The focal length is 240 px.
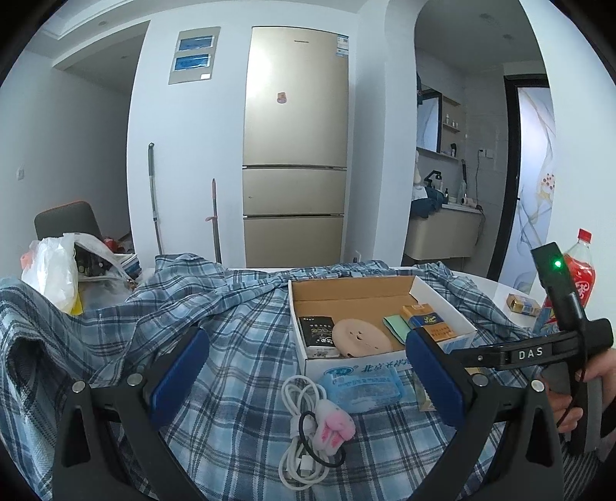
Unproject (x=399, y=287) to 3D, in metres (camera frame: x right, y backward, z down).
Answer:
(0.171, -0.418, 0.051)

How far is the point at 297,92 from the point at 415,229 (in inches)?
44.91

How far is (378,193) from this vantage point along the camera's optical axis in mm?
1357

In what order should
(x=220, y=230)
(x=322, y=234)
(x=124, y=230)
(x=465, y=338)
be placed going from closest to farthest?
1. (x=465, y=338)
2. (x=322, y=234)
3. (x=220, y=230)
4. (x=124, y=230)

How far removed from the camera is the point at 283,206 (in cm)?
115.5

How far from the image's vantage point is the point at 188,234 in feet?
5.128

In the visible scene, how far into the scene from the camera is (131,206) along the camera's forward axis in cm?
137.1

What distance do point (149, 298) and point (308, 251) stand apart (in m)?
1.009

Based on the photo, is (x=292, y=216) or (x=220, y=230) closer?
(x=292, y=216)

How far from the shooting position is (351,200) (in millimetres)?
1726

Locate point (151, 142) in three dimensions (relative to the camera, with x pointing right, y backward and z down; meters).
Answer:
(-1.104, -1.250, -0.833)

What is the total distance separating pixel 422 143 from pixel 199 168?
6.108 feet

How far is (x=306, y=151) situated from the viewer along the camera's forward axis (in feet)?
3.525

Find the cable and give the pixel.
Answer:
(298,436)

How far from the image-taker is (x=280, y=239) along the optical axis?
3.983 ft

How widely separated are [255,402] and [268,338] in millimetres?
109

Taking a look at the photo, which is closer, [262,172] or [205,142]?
[262,172]

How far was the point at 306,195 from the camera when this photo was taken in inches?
45.67
